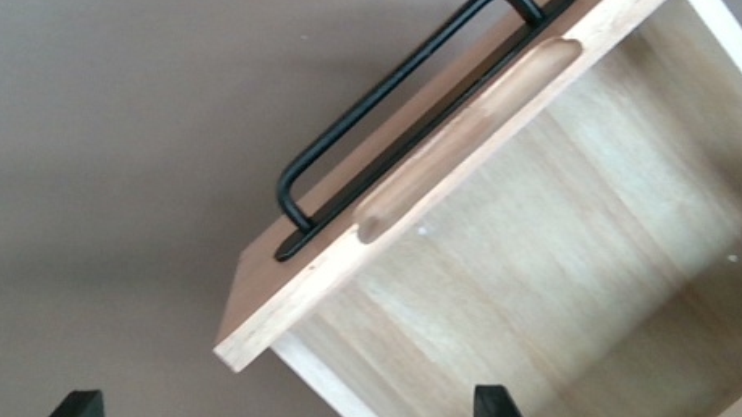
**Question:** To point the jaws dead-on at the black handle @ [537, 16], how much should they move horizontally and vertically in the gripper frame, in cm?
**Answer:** 11.3 right, 10.0 up

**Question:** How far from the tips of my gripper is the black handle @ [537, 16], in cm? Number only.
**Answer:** 21.8

